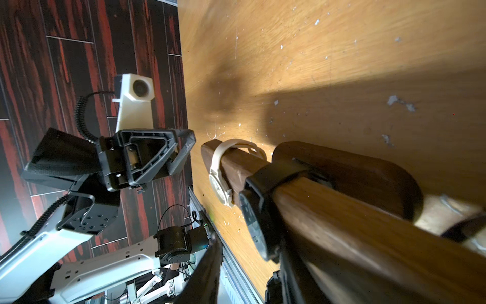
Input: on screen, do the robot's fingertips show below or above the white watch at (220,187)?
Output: The robot's fingertips appear below the white watch at (220,187) in the picture.
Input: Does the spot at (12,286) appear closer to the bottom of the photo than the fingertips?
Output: Yes.
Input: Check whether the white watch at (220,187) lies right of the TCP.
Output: No
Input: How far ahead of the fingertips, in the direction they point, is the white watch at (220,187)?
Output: Something like 5.9 cm.
